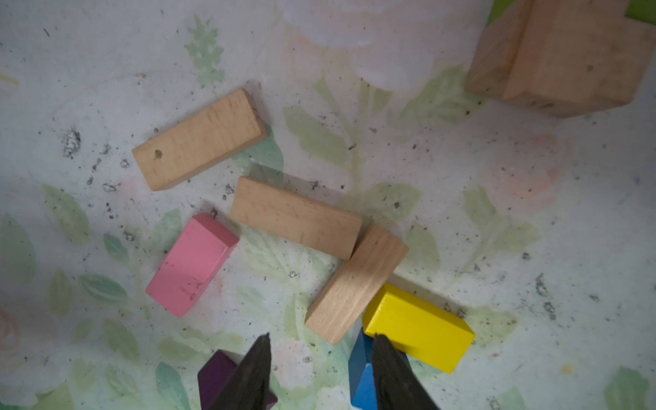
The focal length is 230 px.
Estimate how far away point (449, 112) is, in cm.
13.3
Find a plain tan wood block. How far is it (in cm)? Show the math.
Location: (224, 130)
Opposite edges: (141, 171), (256, 111)
Size in pixels = sqrt((256 - 141)**2 + (171 - 111)**2) = 130 px
Physical size ~ 7.6 cm
Distance = focal length * physical size / size in pixels = 230 * 7.6 / 130 = 13.4 cm
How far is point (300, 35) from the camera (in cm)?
13.1
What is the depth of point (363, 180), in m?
0.143
